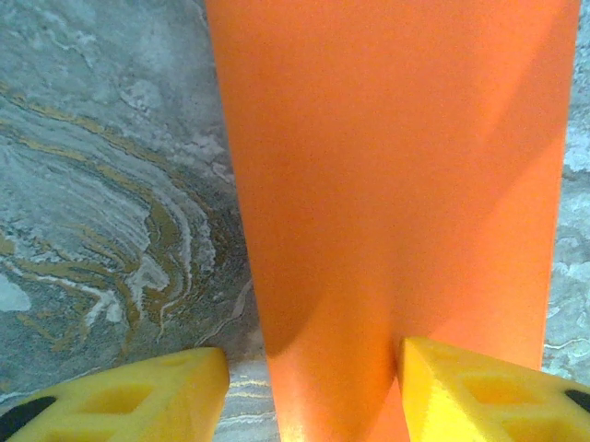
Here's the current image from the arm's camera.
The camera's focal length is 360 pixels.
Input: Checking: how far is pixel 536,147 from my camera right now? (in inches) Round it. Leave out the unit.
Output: 4
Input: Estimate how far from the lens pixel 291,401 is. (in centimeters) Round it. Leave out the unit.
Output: 10
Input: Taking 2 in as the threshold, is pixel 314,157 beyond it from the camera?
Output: Yes
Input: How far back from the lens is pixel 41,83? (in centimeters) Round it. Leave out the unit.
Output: 7
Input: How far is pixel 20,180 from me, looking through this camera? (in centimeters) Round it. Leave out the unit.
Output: 7
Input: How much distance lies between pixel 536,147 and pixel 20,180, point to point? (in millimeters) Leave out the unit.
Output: 121
